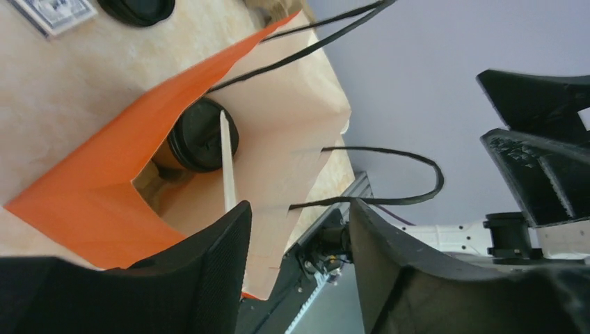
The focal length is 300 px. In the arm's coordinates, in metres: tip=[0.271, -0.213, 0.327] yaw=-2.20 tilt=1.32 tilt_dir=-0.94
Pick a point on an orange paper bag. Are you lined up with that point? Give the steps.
Orange paper bag: at (279, 126)
Spot straight below the gripper: (88, 236)
Error right in the picture: about 0.127 m
Error up in the picture: about 0.131 m
Picture right, in the arm's axes = (cos(yaw), sin(yaw)) = (cos(-2.20), sin(-2.20)) = (-0.589, -0.808)
Picture up, in the arm's axes = (-sin(yaw), cos(yaw)) = (0.808, -0.589)
Move = error right * picture right + error up * picture up = 0.127 * (-0.589, -0.808) + 0.131 * (0.808, -0.589) = (0.031, -0.180) m
Goal = tip + move = (0.271, -0.213) + (0.031, -0.180) = (0.302, -0.393) m
Length of the move = sqrt(0.031^2 + (-0.180)^2) = 0.183 m
Lined up (within 0.02 m)? 0.183 >= 0.02, so no
